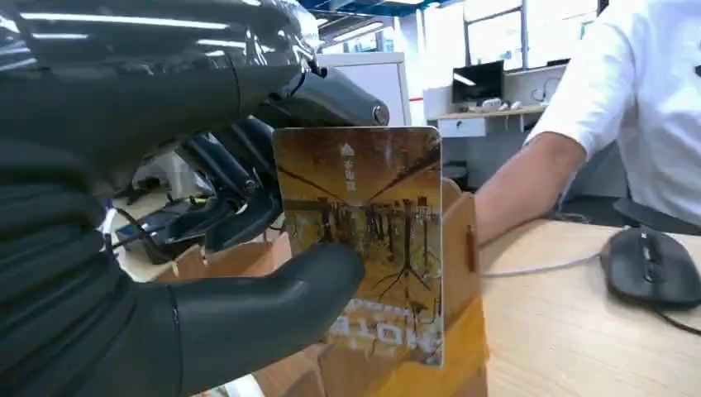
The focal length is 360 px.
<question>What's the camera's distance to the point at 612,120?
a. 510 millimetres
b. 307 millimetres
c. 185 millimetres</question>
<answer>a</answer>
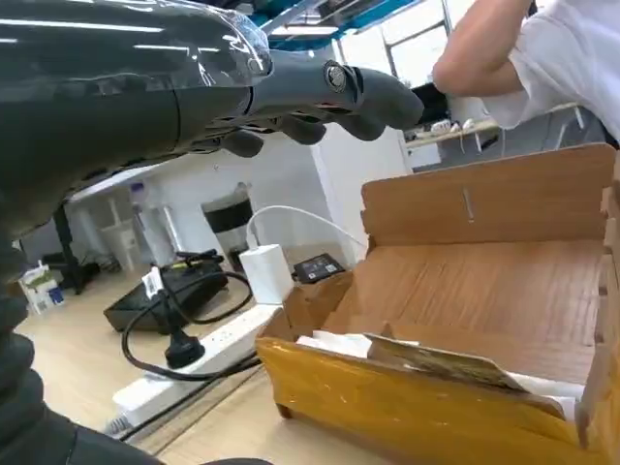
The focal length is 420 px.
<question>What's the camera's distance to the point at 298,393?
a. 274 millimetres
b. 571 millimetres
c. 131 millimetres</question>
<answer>a</answer>
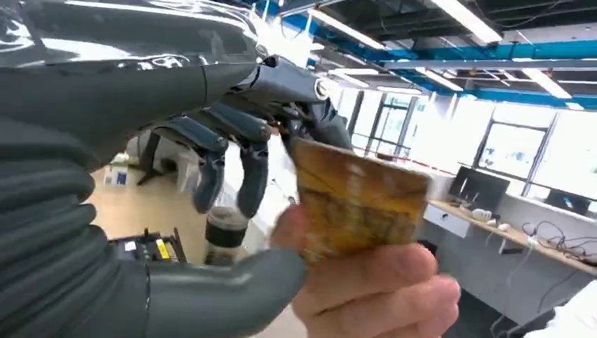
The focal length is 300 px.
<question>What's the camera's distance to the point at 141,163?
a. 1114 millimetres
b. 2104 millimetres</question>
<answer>a</answer>
